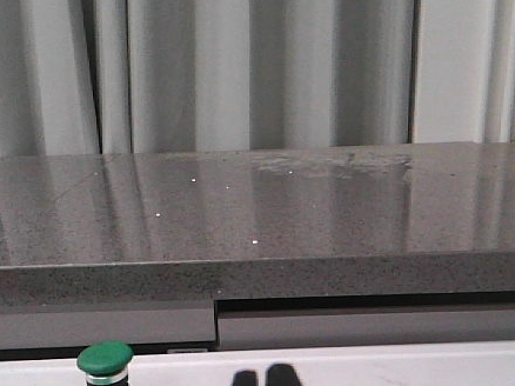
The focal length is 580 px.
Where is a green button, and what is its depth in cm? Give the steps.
Pixel: (104, 359)
Edge pixels: (78, 358), (131, 358)
Span in the image = 131 − 78 = 53 px
Actual span ≈ 3.8 cm
Distance from the camera = focal length × actual span / span in the image = 580 × 3.8 / 53 = 41.6 cm
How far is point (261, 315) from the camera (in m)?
0.563
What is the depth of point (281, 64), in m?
1.114
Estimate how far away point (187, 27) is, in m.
1.081
